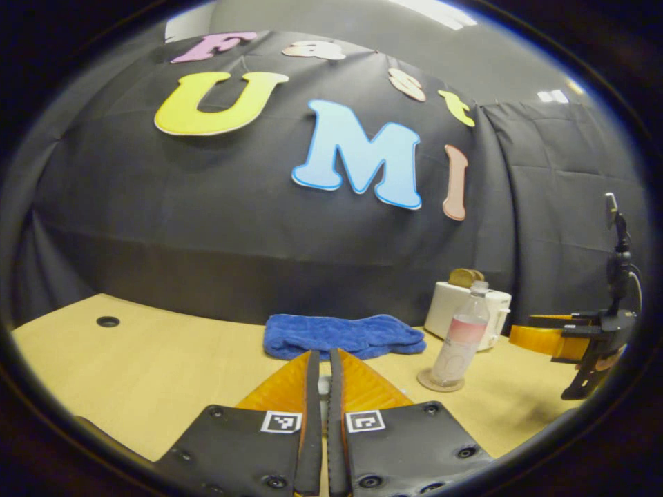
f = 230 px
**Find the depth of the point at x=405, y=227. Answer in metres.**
Maybe 0.609 metres.

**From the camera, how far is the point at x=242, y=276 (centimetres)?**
Roughly 47.4 centimetres from the viewpoint.

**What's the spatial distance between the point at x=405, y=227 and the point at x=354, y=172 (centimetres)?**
Close to 22.8 centimetres.

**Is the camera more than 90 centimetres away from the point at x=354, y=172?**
No.

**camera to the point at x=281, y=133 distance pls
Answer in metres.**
It's roughly 0.491 metres from the lens.

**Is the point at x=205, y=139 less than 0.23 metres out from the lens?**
No.

